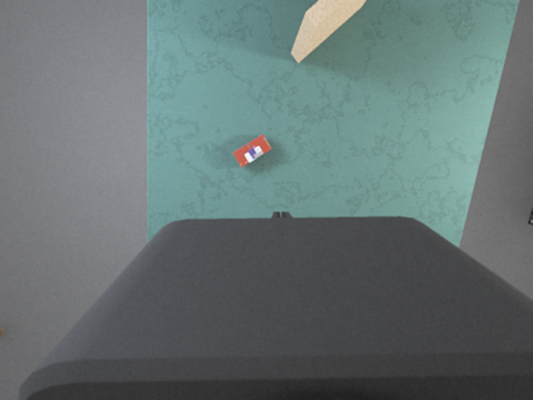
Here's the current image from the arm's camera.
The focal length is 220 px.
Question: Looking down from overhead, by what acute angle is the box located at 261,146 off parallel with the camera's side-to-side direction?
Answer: 31°

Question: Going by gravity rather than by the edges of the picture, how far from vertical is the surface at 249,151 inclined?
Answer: 90°

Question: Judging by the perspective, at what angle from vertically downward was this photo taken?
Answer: 11°

